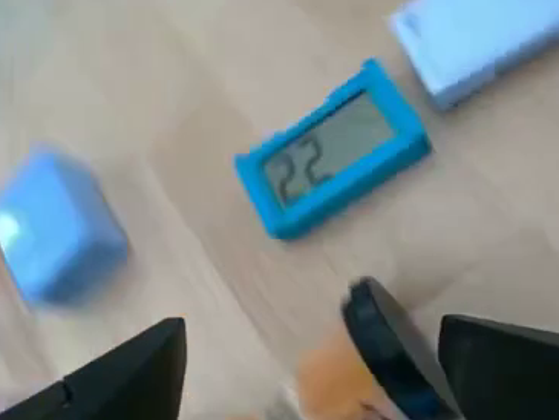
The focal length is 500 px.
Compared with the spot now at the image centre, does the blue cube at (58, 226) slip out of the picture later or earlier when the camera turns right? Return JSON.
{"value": "earlier"}

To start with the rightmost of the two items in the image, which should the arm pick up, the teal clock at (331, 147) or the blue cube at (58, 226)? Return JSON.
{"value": "the teal clock"}

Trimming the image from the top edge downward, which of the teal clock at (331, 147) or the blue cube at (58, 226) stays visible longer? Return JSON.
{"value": "the blue cube"}

